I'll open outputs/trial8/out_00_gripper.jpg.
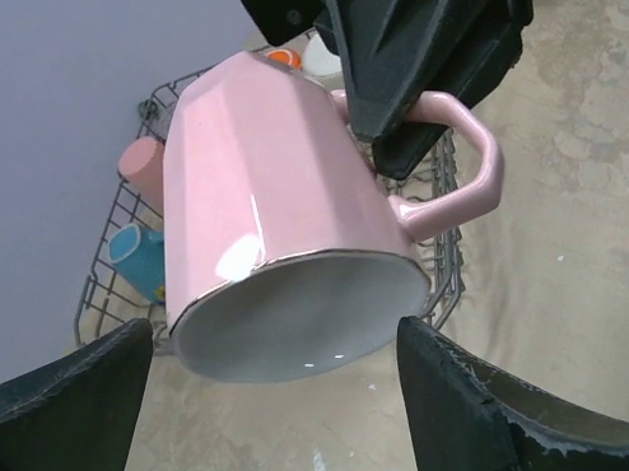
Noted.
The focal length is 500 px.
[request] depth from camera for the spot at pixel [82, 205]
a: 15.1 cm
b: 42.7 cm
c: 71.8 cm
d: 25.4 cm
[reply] c
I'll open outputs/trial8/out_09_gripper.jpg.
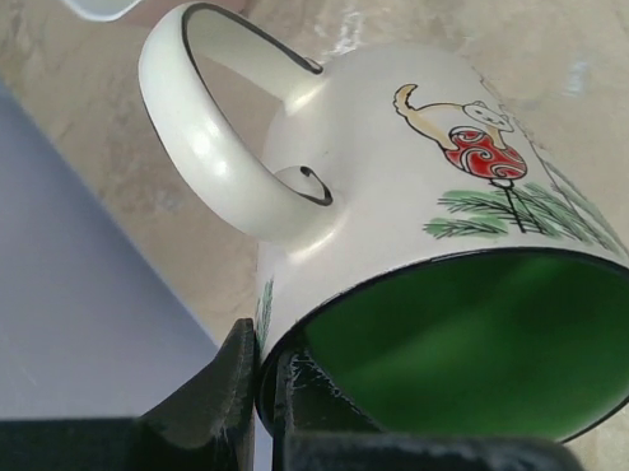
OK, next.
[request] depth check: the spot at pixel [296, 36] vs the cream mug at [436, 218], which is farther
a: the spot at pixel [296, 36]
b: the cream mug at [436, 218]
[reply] a
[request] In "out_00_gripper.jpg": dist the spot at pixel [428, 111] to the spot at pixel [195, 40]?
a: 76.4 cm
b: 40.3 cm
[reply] a
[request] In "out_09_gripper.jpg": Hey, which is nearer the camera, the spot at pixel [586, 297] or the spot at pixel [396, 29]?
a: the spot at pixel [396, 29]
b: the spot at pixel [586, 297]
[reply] b
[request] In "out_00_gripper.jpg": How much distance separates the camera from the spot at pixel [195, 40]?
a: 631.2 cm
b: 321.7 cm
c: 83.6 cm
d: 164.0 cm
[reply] c
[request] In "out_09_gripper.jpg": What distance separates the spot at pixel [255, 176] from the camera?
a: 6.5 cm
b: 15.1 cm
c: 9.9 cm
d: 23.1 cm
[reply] c
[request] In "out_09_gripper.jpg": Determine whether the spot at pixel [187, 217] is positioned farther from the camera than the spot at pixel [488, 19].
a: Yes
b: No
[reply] a
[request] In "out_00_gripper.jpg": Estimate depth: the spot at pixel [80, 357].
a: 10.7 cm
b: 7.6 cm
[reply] a
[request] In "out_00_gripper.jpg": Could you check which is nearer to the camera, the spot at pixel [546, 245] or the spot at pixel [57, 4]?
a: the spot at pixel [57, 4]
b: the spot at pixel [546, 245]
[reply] b
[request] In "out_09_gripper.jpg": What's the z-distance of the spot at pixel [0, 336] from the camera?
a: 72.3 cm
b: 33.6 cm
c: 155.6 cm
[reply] b
